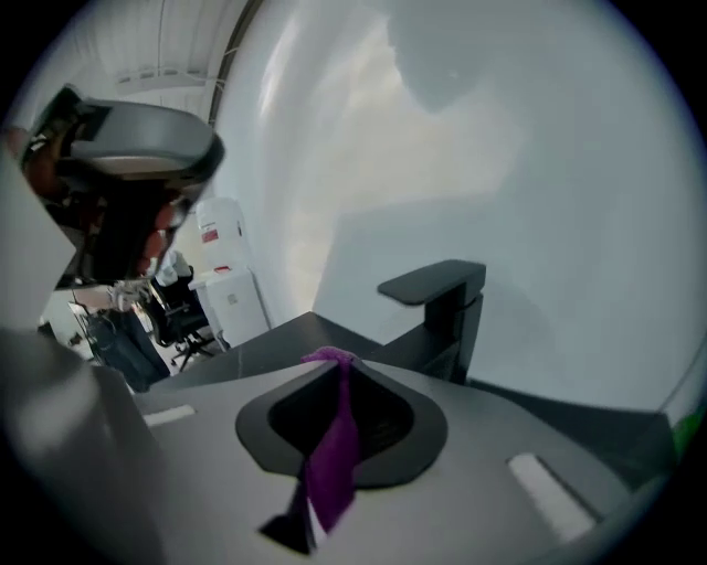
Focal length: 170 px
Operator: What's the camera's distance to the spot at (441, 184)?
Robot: ~162 mm.
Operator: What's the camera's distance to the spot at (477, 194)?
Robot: ~139 mm.
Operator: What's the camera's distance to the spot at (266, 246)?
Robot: ~638 mm.
